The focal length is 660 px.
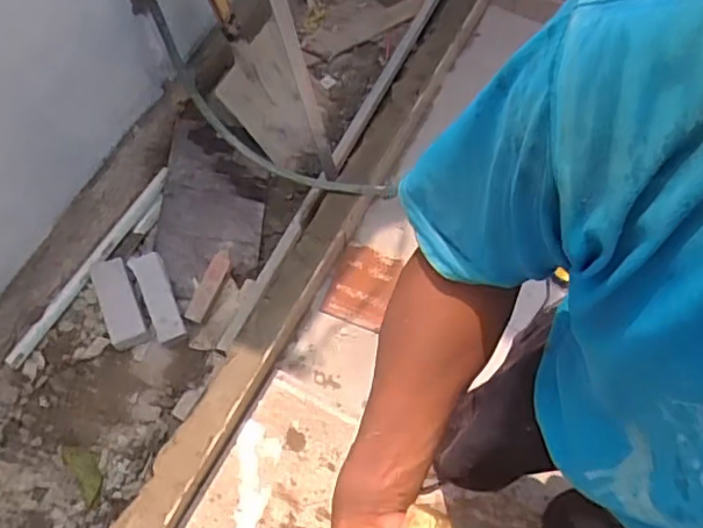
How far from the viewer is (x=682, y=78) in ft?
0.703

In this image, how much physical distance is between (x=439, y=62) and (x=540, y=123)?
140.8 centimetres

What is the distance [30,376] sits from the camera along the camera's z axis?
1380mm

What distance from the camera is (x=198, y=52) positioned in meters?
1.412

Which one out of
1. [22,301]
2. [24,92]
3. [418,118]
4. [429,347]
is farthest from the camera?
[418,118]

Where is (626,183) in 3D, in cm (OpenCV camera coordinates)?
(9.7, -2.8, 23.2)

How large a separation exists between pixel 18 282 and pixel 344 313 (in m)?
0.681

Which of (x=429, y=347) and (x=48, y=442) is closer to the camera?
(x=429, y=347)

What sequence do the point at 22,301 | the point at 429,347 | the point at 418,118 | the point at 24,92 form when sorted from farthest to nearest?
the point at 418,118 → the point at 22,301 → the point at 24,92 → the point at 429,347

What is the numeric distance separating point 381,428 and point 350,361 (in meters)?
0.896

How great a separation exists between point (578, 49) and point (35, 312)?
1403 millimetres

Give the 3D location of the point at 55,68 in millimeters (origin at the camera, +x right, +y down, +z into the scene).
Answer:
(-559, -370, 1252)

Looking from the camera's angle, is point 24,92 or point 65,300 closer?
point 24,92

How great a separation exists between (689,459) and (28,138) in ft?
4.280

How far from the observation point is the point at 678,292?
0.249 metres

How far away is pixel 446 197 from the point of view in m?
0.396

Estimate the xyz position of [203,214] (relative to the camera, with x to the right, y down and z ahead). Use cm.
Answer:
(-33.9, -11.4, 152.5)

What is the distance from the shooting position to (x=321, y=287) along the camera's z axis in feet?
4.654

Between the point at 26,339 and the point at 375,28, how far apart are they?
45.74 inches

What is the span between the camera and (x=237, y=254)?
147.1 centimetres

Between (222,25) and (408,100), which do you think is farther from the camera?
(408,100)

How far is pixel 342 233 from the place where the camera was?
1.431m

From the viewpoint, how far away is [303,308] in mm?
1404
